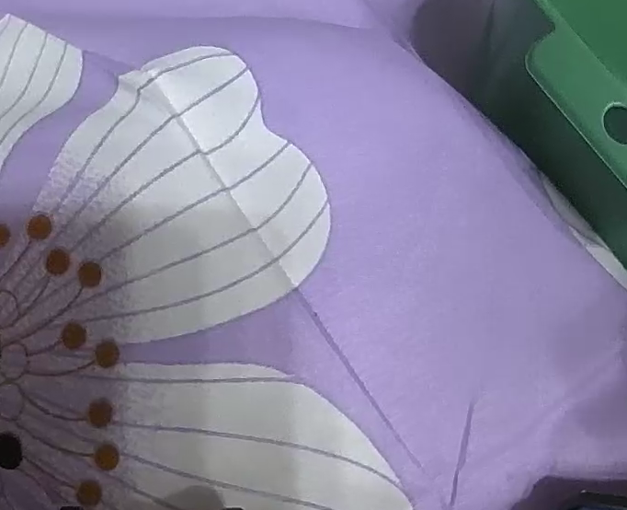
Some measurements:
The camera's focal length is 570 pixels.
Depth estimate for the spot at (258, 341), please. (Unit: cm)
Looks like 13.5 cm.
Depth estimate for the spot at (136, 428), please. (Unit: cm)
Looks like 11.7 cm.
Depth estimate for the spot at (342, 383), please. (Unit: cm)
Looks like 13.8 cm.
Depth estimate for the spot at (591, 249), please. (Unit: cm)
Looks like 16.4 cm.
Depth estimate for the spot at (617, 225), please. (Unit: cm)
Looks like 16.3 cm.
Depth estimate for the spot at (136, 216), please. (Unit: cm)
Looks like 13.1 cm.
